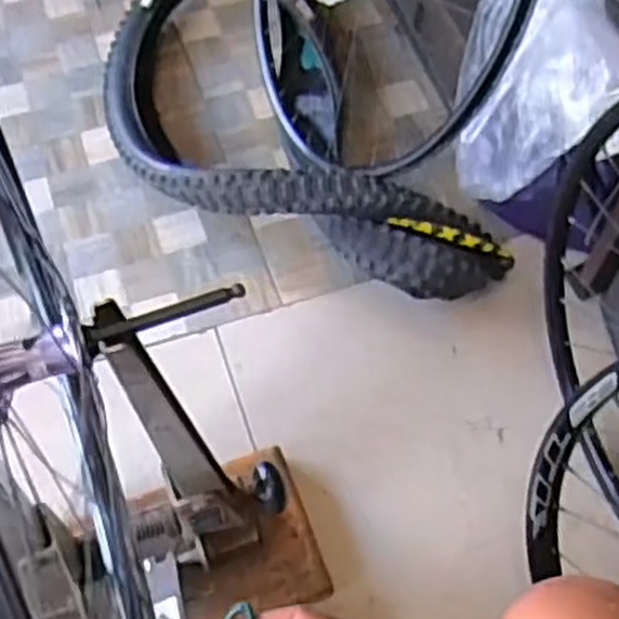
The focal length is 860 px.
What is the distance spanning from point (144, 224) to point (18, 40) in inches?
17.91

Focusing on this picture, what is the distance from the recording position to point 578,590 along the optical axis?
0.473 m

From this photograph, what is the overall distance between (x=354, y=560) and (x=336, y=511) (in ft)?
0.203

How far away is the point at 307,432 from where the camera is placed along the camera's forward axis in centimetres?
109.0

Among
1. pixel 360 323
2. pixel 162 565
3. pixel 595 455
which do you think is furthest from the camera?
pixel 360 323

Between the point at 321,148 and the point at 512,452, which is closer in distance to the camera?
the point at 512,452

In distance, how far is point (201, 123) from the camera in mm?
1320

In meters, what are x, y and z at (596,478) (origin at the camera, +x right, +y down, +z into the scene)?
(0.341, 0.201, 1.038)

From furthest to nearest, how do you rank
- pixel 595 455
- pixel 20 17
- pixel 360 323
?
1. pixel 20 17
2. pixel 360 323
3. pixel 595 455

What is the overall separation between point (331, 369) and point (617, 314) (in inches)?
14.38

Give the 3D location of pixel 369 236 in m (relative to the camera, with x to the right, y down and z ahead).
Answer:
(0.077, -0.094, 1.108)

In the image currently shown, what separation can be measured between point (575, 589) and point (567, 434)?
360 mm

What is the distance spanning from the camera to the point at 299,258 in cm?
122.8

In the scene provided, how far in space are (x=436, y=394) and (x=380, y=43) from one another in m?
0.619

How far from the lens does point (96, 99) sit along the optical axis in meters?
1.351

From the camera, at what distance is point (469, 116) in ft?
3.215

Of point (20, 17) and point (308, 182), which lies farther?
point (20, 17)

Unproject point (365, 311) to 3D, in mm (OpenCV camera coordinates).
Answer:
(76, 2, 1179)

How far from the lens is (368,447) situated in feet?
3.559

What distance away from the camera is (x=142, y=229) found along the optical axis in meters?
1.233

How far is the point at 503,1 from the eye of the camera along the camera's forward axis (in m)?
0.944

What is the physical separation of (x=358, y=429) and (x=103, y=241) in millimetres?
454
